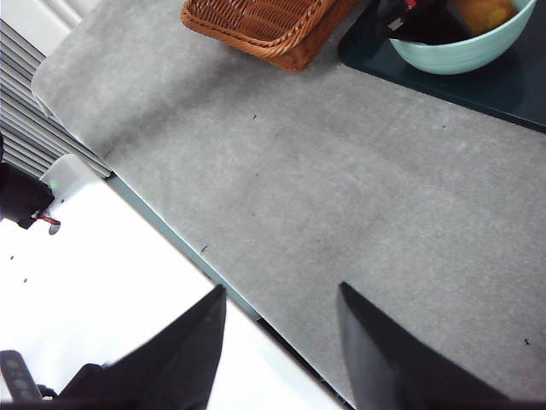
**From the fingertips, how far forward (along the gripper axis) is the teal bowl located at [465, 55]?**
about 20.8 centimetres

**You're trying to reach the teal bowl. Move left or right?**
right

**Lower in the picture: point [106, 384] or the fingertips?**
point [106, 384]

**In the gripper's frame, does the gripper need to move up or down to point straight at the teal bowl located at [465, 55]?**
up

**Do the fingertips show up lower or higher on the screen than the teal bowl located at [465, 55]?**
lower

